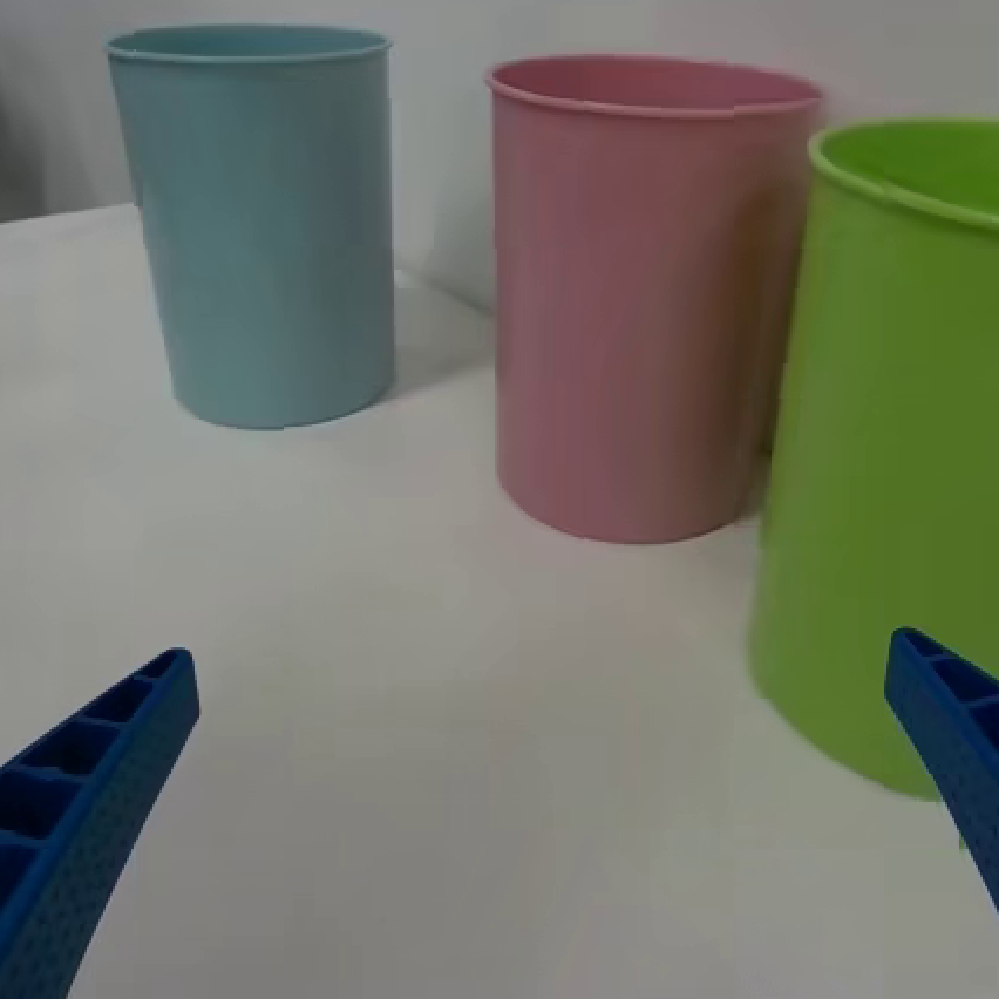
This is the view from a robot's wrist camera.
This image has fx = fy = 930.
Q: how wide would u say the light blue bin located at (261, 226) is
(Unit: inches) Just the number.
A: 5.7
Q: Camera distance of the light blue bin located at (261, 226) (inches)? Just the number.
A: 20.2
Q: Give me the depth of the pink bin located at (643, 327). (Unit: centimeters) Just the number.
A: 42.2
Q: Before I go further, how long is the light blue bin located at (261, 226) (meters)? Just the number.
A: 0.269
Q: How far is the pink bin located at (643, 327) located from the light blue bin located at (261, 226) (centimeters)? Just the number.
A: 23.1
